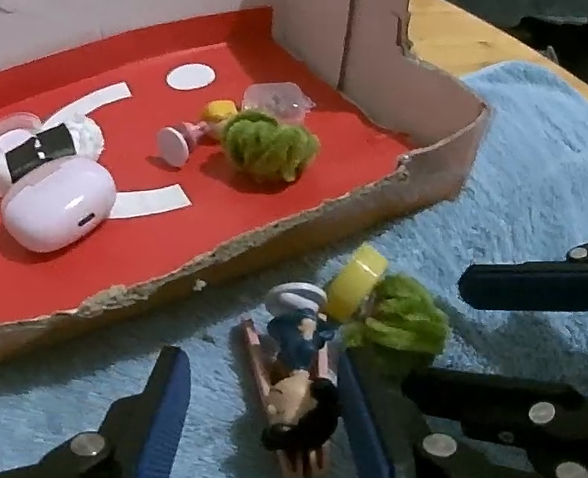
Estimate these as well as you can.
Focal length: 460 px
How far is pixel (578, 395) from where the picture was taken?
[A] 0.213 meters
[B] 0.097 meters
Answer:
[B] 0.097 meters
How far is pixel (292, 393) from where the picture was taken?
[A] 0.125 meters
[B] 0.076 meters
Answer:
[A] 0.125 meters
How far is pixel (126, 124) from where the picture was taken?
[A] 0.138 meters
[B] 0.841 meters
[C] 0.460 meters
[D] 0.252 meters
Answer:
[D] 0.252 meters
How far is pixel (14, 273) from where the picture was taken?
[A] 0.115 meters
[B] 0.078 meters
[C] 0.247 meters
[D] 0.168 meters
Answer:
[D] 0.168 meters
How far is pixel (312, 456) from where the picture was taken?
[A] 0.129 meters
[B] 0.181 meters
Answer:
[A] 0.129 meters
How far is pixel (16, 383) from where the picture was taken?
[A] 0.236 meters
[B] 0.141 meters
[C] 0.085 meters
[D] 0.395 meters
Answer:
[B] 0.141 meters
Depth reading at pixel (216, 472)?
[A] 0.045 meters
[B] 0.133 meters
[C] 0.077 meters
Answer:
[B] 0.133 meters
